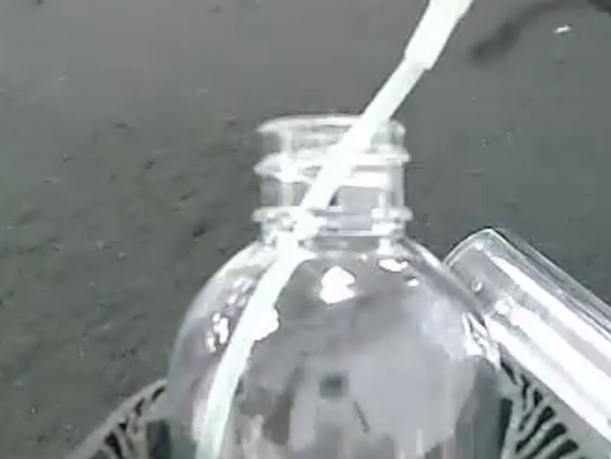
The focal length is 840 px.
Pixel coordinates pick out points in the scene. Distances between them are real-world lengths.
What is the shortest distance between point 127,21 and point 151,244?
23.9 cm

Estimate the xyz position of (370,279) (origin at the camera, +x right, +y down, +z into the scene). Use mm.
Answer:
(8, 6, 103)

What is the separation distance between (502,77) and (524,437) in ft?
1.192

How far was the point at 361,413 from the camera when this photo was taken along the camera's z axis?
10.0cm

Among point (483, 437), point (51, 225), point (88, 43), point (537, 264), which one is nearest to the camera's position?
point (483, 437)

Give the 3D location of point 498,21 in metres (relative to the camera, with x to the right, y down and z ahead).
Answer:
(0.112, -0.121, 0.490)

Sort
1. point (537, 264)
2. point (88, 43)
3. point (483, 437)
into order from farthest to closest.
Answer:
point (88, 43) > point (537, 264) > point (483, 437)

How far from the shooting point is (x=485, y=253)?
10.95 inches

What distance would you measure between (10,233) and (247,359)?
306 millimetres

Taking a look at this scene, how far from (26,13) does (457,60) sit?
29.1cm

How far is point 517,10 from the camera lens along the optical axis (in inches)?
19.61

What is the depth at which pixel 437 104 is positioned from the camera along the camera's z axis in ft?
1.407

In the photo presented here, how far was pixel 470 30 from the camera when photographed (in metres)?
0.485

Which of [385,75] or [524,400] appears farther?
[385,75]

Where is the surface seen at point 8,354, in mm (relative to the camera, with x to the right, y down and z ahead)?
(-109, 46, 321)

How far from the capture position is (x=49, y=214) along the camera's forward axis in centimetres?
39.1

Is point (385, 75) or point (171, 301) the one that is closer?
point (171, 301)

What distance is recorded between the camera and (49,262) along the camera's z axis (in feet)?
1.185

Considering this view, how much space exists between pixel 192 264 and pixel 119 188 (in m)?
0.076

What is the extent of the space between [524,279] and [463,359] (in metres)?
0.172

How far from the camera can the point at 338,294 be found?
0.103 metres

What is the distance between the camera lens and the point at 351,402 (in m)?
0.100

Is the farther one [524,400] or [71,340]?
[71,340]
